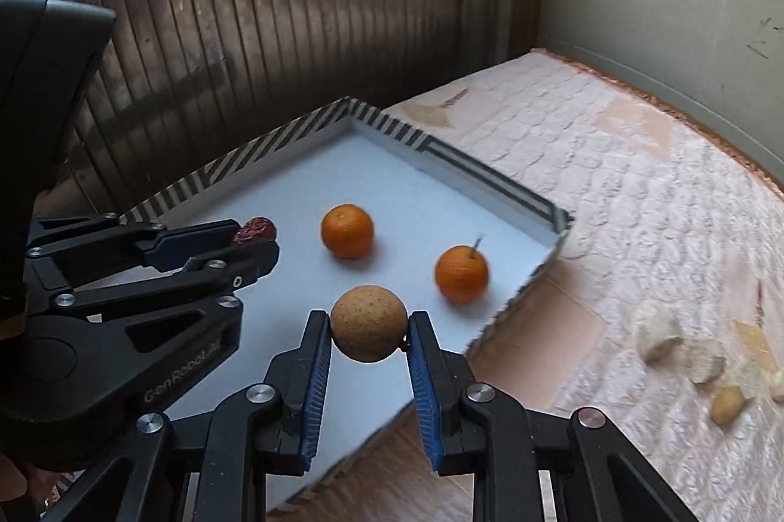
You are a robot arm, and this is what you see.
How wide is the round tan fruit, so I know how far to open the claw? [mm]

24 millimetres.

Depth of the round tan fruit from the viewer?
1. 156 millimetres
2. 109 millimetres

2

